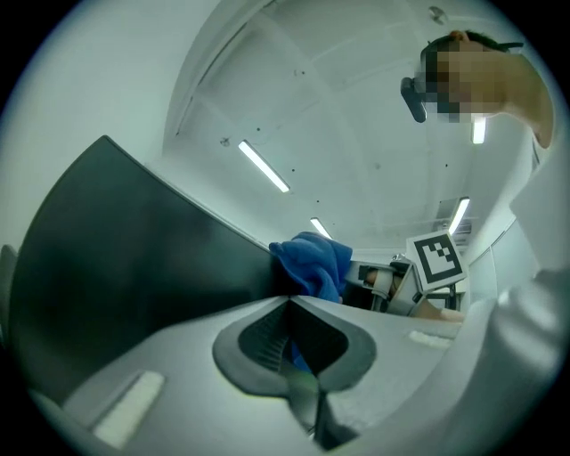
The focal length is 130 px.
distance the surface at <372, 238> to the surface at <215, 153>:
4.79m
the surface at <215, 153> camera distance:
2.65m
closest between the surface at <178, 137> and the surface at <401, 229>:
the surface at <178, 137>
